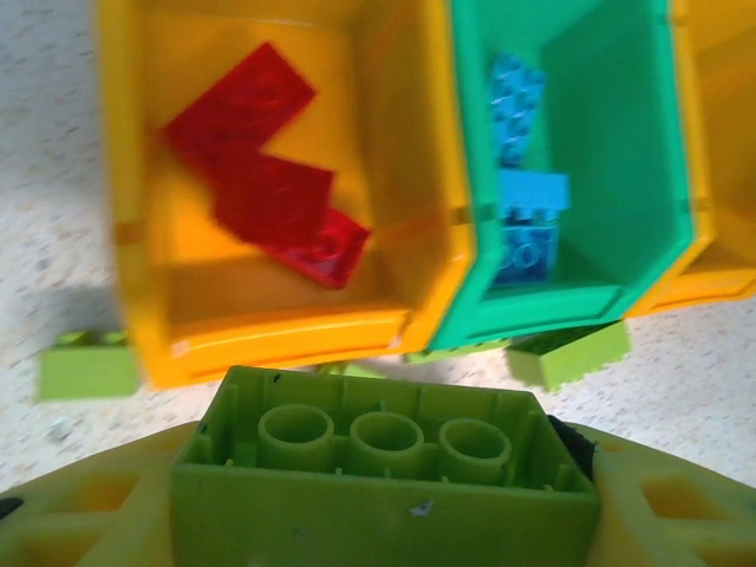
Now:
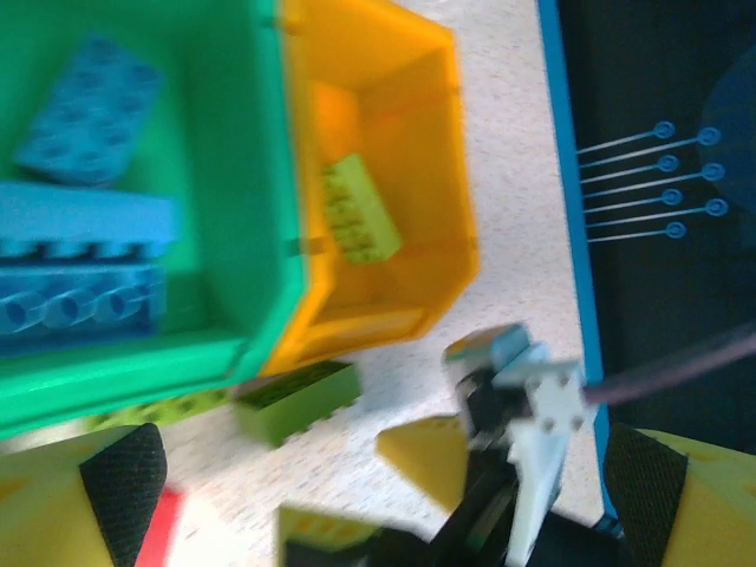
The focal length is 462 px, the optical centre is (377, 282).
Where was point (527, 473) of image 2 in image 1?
out of view
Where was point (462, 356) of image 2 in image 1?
moved
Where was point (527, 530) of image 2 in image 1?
out of view
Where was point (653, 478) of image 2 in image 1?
on the gripper
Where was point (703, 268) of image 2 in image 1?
out of view
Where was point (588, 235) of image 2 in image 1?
out of view
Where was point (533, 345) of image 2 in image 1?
out of view
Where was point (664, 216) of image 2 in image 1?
out of view
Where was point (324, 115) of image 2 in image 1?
hidden
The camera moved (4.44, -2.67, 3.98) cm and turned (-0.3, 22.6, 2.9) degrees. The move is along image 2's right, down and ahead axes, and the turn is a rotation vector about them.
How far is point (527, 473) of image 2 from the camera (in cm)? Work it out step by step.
In image 1: out of view, so can't triangulate
Depth by eye ~ 16.0 cm
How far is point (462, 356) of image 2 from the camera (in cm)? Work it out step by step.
In image 1: it moved, so can't triangulate
Depth by eye ~ 16.8 cm
